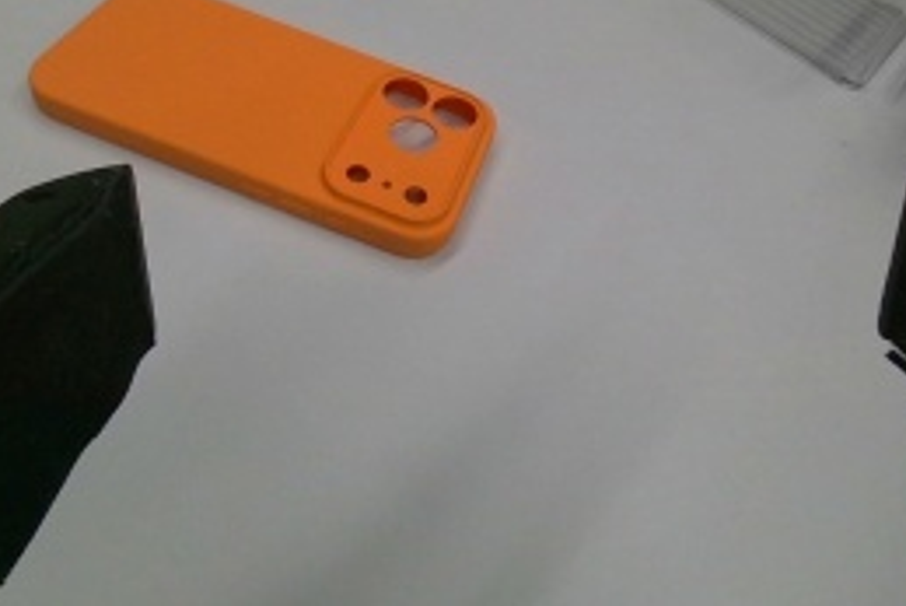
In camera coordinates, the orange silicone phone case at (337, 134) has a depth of 25.7 centimeters.
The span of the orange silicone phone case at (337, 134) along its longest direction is 14.8 centimeters.
